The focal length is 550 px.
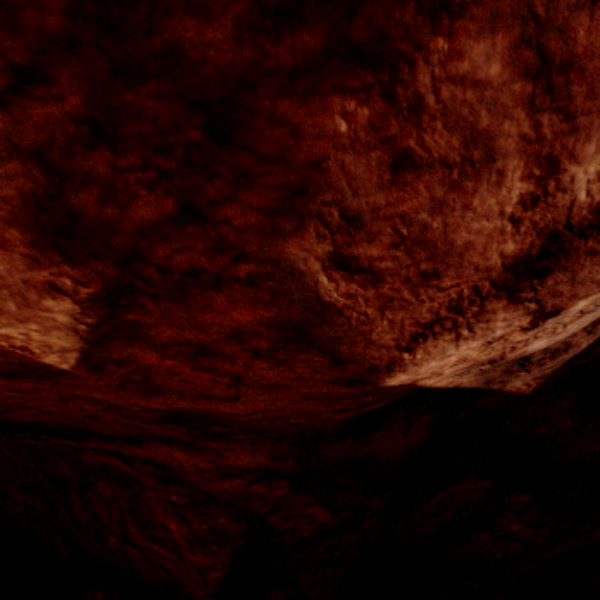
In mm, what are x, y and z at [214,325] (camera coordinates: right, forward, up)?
(-406, 2735, -137)

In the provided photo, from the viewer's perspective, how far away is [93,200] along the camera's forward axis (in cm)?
231

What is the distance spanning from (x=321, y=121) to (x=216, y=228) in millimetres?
614

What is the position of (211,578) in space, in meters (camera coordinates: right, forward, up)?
(-0.80, 4.85, -2.56)

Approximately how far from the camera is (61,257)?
244 cm

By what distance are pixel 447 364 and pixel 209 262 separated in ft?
5.14

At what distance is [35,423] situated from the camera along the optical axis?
4436mm

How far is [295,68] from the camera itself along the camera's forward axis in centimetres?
197

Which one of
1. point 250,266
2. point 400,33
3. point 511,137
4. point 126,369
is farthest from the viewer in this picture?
point 126,369

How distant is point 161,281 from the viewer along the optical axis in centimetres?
255

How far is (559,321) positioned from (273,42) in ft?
7.32

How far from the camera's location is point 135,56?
201 centimetres

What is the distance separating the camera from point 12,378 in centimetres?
332

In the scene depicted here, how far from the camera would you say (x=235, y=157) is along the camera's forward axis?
7.10 feet

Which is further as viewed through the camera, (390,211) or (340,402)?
(340,402)

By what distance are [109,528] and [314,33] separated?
4922 mm

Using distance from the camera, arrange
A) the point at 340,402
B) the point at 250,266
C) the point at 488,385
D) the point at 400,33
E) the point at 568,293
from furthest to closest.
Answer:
the point at 488,385, the point at 340,402, the point at 568,293, the point at 250,266, the point at 400,33

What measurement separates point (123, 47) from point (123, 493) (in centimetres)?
399

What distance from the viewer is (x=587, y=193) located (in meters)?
2.35

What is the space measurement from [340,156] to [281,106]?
27cm

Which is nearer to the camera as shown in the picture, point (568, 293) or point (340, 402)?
point (568, 293)

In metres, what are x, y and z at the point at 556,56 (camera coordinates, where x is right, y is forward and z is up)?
(0.89, 1.95, 0.83)

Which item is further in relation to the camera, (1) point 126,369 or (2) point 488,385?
(2) point 488,385
